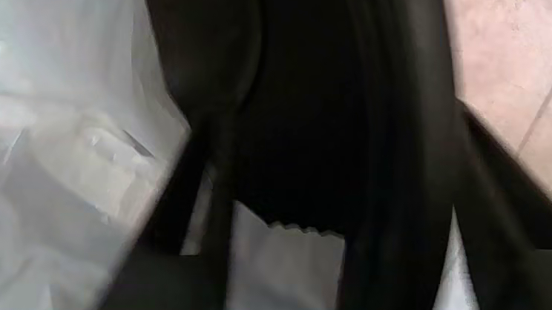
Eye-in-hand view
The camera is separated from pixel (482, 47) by 0.33 m.
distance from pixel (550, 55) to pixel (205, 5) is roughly 0.25 m
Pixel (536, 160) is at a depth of 0.37 m.
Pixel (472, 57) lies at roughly 0.34 m from the camera.
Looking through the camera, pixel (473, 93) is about 0.35 m away.
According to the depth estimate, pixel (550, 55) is 0.34 m from the camera.
